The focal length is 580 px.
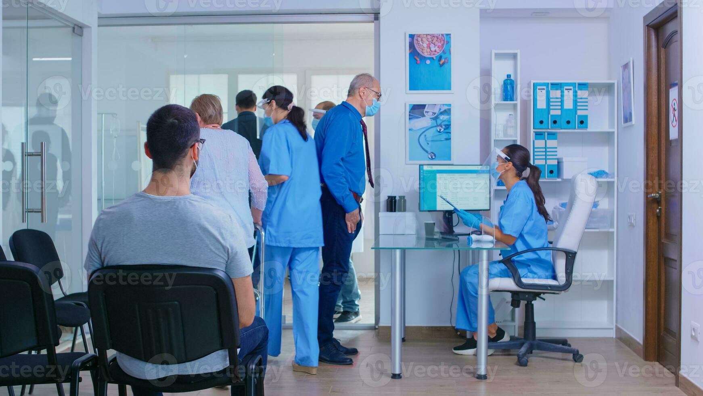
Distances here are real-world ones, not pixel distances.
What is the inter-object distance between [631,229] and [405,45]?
199 centimetres

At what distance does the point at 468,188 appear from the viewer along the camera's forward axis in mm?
3889

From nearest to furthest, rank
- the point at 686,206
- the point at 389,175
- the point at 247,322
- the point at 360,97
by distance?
1. the point at 247,322
2. the point at 686,206
3. the point at 360,97
4. the point at 389,175

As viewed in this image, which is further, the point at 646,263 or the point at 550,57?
the point at 550,57

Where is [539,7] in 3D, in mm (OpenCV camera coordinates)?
(1352, -1373, 4156)

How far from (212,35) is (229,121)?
0.68m

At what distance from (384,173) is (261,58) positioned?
1275 mm

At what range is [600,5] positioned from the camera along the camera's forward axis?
4.23 m

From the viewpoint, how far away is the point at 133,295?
162 cm

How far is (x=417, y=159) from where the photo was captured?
4.12 meters

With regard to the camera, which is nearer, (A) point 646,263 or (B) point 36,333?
(B) point 36,333

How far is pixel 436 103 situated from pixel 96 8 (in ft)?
8.53

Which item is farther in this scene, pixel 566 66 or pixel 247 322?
pixel 566 66

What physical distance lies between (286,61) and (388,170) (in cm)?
113

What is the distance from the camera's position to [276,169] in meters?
3.24

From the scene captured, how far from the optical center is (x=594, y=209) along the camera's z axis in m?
4.22

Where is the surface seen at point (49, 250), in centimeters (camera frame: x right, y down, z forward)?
(-174, 30, 332)

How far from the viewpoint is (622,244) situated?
403 cm

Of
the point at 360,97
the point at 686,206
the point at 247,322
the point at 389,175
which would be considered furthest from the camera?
the point at 389,175

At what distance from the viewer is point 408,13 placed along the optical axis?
4.11 m

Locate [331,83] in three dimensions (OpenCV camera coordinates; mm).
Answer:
(-153, -857, 4324)

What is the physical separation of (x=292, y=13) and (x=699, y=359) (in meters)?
3.39

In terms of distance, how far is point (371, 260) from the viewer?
440 cm
